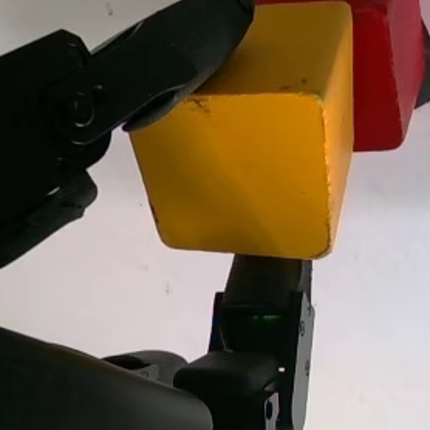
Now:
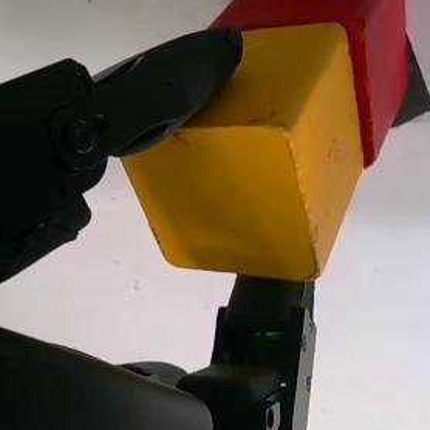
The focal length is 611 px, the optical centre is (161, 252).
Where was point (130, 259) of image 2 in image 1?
[159, 262]
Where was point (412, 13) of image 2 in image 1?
out of view
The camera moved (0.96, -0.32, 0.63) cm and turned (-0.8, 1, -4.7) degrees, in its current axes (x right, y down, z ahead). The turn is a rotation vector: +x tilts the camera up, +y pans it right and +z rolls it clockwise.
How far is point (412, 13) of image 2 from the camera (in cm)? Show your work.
In image 1: out of view, so can't triangulate
Depth ≈ 19.4 cm
